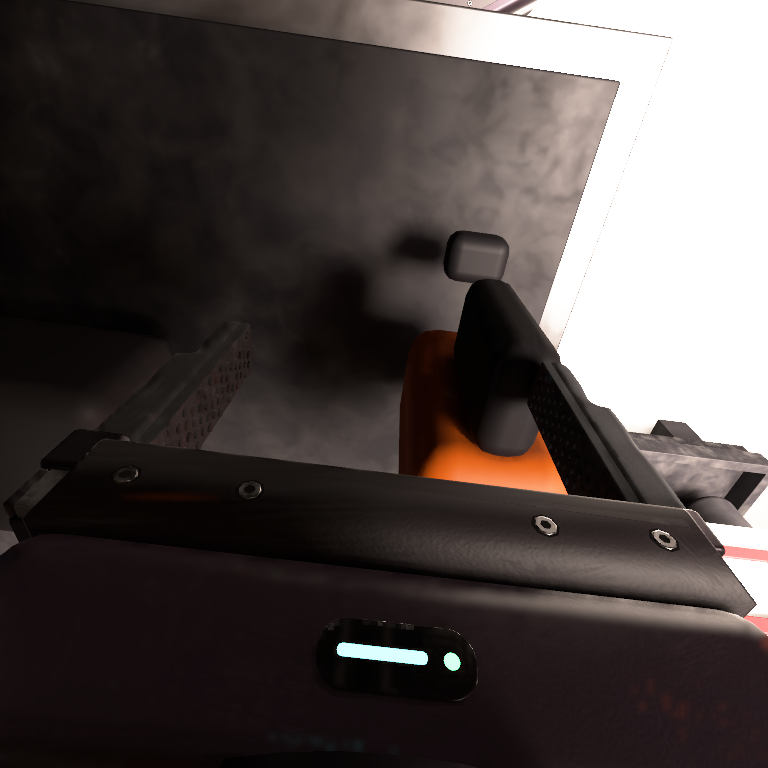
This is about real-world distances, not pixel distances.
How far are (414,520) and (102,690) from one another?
4.4cm

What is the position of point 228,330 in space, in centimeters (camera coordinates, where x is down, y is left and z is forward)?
(-1.9, 5.5, 14.8)

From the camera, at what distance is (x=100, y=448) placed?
74 mm

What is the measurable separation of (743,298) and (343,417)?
1386 mm

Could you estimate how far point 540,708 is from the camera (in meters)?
0.047

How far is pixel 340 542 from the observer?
0.208ft

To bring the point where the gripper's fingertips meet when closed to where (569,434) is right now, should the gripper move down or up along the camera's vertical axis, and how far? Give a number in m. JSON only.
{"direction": "down", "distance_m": 0.023}

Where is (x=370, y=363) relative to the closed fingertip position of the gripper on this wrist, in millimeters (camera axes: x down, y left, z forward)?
(-14, 18, 274)

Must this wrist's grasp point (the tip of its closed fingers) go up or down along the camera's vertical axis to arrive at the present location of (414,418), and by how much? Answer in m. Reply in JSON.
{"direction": "down", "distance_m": 0.027}

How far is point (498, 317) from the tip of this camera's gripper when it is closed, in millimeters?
65

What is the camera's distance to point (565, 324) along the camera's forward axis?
16.33 inches

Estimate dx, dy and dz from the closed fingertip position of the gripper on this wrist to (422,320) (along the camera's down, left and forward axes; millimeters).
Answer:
(-55, -34, 247)

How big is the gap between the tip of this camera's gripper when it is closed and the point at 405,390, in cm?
14.4

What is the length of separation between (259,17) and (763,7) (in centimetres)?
124.0

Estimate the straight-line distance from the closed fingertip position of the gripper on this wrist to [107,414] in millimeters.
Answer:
232

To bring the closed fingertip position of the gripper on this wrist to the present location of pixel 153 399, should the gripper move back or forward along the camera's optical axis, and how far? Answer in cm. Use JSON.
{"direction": "back", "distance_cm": 5.5}

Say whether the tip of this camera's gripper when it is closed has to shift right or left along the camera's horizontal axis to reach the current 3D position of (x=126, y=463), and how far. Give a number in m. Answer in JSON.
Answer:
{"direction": "left", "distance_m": 0.048}

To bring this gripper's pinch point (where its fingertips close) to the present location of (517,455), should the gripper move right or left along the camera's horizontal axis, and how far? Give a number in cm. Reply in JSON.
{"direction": "right", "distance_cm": 5.8}

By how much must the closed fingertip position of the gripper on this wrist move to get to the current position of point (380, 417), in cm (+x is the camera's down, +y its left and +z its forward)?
(4.5, 0.8, 30.9)

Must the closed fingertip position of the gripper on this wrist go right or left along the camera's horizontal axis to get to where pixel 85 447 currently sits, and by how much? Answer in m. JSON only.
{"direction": "left", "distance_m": 0.066}
